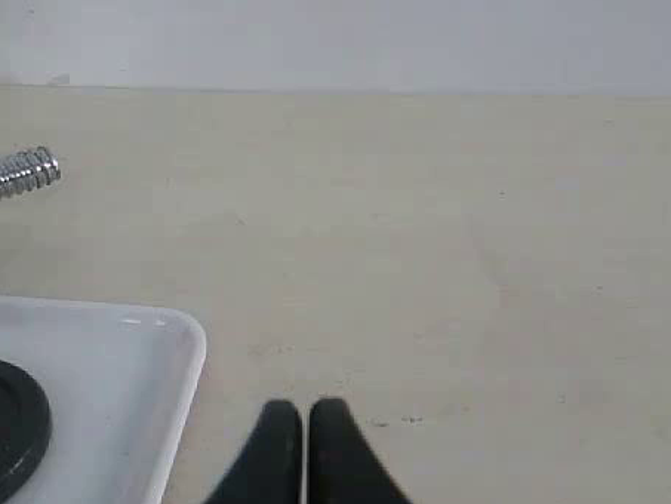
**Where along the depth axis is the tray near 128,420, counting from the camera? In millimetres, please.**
330 millimetres

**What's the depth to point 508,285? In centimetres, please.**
42.5 centimetres

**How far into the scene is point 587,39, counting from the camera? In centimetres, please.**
61.7 centimetres

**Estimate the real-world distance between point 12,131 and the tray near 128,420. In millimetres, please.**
336 millimetres

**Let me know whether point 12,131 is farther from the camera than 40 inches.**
No

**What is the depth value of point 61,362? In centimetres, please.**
35.9 centimetres

